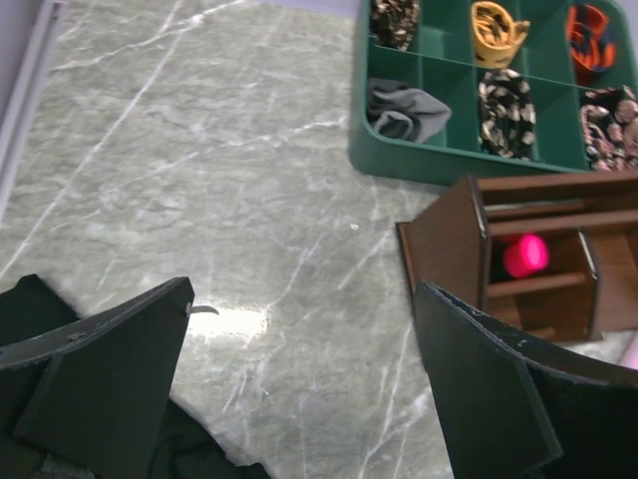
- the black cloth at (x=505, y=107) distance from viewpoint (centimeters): 41.5
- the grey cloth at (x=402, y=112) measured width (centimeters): 4.7
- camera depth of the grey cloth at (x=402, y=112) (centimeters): 35.8
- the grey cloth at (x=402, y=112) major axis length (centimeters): 7.4
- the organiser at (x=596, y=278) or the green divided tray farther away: green divided tray
